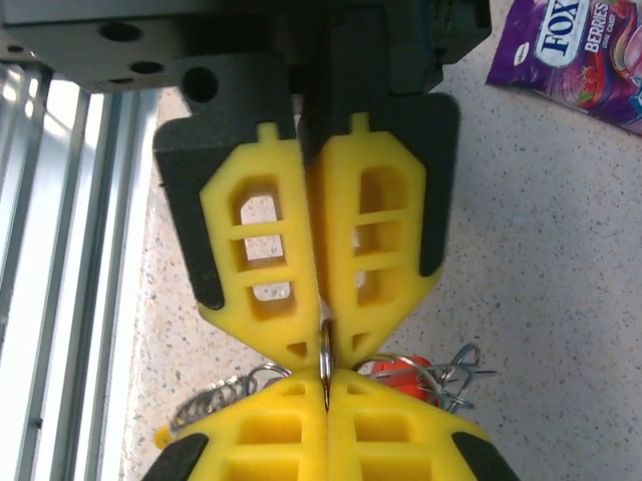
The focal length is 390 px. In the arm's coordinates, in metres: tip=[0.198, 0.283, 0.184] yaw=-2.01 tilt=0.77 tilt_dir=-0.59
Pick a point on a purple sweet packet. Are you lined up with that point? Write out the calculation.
Purple sweet packet: pixel (572, 50)
Going straight down, the gripper lands at: (290, 373)
Error right in the image ≈ 0.229 m
Error up in the image ≈ 0.253 m
Image right, in the arm's axes = (cos(yaw), sin(yaw)) = (cos(-2.01), sin(-2.01)) = (-0.425, -0.905)
Image up, in the arm's axes = (-sin(yaw), cos(yaw)) = (0.905, -0.425)
Move = error right · image right + error up · image up = 0.229 · (-0.425, -0.905) + 0.253 · (0.905, -0.425) = (0.132, -0.315) m
New position = tip + move = (0.198, 0.283) + (0.132, -0.315) = (0.330, -0.032) m
Distance to move = √(0.132² + (-0.315)²) = 0.342 m
Lined up (within 0.02 m)? 0.342 ≥ 0.02, so no
